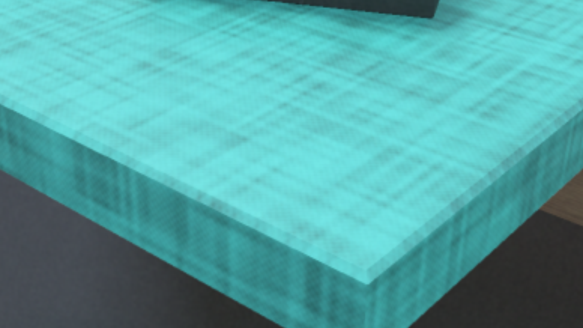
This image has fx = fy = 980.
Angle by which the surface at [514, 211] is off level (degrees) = 90
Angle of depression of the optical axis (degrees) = 31
